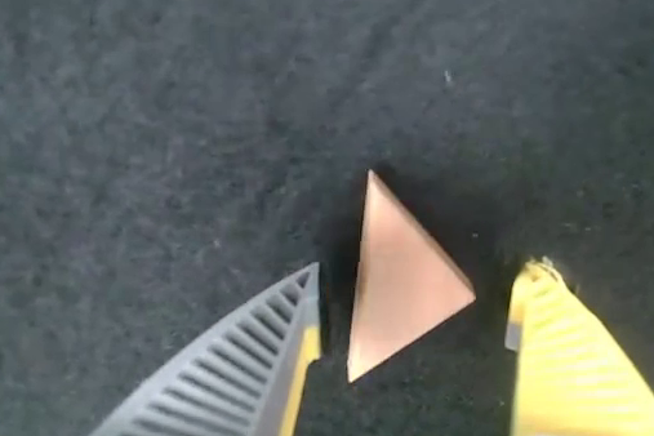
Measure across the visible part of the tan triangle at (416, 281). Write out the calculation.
True size ≈ 2.5 cm
Opposite edges: (357, 275), (472, 288)
Size in pixels = √((472 - 357)² + (288 - 275)²) = 116 px
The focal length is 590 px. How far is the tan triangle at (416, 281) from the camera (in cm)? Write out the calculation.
Distance = focal length · true size / size in pixels = 590 · 2.5 / 116 = 12.7 cm
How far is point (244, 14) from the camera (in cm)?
10.5
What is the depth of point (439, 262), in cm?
12.0
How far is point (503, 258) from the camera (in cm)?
12.6
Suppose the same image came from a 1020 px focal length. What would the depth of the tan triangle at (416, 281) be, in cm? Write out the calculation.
Distance = focal length · true size / size in pixels = 1020 · 2.5 / 116 = 22.0 cm
